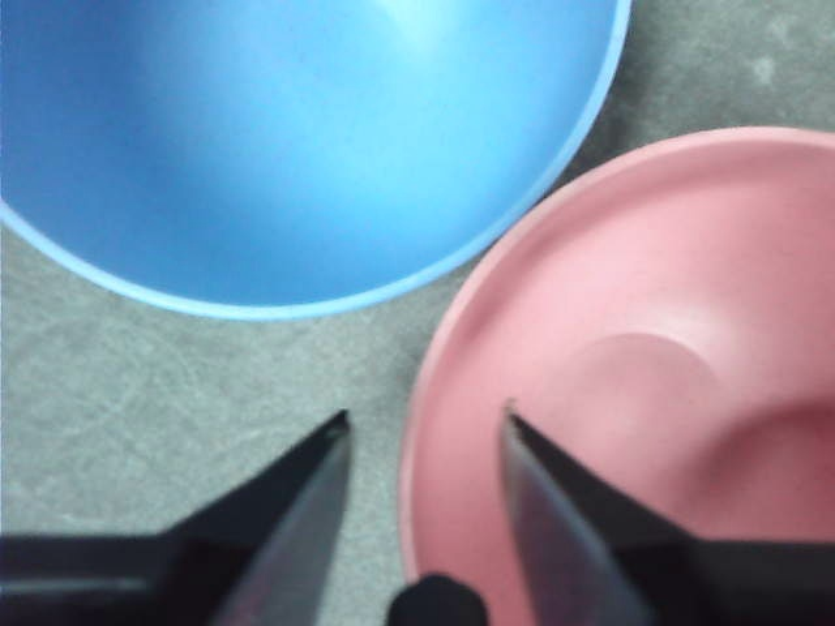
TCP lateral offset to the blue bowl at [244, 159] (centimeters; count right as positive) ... -5.2
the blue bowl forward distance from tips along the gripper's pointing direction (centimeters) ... 5.7
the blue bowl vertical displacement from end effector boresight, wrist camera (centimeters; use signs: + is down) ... -5.2
